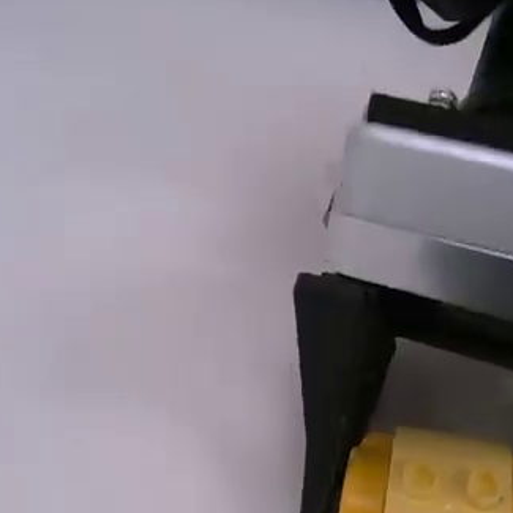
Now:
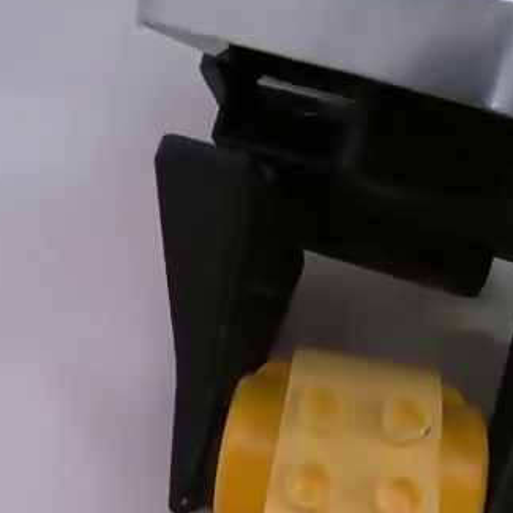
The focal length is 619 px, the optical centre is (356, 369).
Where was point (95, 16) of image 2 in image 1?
[228, 127]
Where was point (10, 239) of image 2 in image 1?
[169, 311]
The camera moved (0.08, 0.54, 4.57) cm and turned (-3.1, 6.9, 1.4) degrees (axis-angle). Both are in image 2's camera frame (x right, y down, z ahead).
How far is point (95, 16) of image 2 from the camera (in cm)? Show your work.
Same point in image 1: (228, 127)
Lens distortion: small
With the camera's turn undone = (228, 127) rotated by (3.1, -6.9, -1.4) degrees = (137, 83)
Disparity in y = 83 - 16 = 67 px
Pixels from centre = 83 - 369 = -286 px
Depth = (focal length * move down - pixels from centre * move ahead) / disparity = (619 * 0.54 - (-286) * 4.57) / 67 = (334.26 - (-1307.02)) / 67 = 1641.28 / 67 = 24.5 cm
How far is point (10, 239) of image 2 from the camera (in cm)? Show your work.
Same point in image 1: (169, 311)
Lens distortion: small
With the camera's turn undone = (169, 311) rotated by (3.1, -6.9, -1.4) degrees = (81, 279)
Disparity in x = 81 - 10 = 71 px
Pixels from centre = 81 - 356 = -275 px
Depth = (focal length * move right - pixels from centre * move ahead) / disparity = (619 * 0.08 - (-275) * 4.57) / 71 = (49.52 - (-1256.75)) / 71 = 1306.27 / 71 = 18.4 cm
